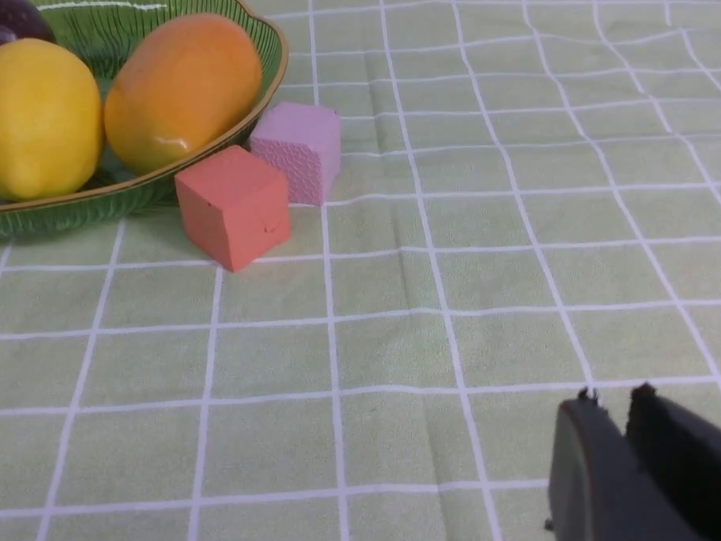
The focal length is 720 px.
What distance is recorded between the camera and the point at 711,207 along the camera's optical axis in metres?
0.37

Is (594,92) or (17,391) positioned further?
(594,92)

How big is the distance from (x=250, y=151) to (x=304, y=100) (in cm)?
10.4

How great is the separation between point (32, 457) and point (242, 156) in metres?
0.15

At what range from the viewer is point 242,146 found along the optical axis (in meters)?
0.35

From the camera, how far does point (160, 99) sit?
13.28 inches

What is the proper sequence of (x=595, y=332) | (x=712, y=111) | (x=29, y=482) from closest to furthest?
(x=29, y=482), (x=595, y=332), (x=712, y=111)

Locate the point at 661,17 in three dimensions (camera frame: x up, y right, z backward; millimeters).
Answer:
(181, 215, -529)

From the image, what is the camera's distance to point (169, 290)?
31.8cm

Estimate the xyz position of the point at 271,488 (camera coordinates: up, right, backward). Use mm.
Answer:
(-76, -31, -249)

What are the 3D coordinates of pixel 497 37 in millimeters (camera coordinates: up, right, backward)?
(161, 94, -505)

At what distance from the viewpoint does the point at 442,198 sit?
0.37 metres

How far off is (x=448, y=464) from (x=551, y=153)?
209mm

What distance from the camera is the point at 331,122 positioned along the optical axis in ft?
1.17

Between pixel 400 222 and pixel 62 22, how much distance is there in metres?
0.26

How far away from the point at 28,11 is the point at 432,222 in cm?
25.1

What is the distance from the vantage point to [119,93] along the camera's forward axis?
13.49 inches

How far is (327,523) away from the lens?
0.787 ft

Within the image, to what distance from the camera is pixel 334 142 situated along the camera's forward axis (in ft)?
1.18

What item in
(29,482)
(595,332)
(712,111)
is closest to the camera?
(29,482)

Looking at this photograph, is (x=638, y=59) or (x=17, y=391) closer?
(x=17, y=391)

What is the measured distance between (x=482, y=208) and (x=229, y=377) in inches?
6.24

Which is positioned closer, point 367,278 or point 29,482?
point 29,482
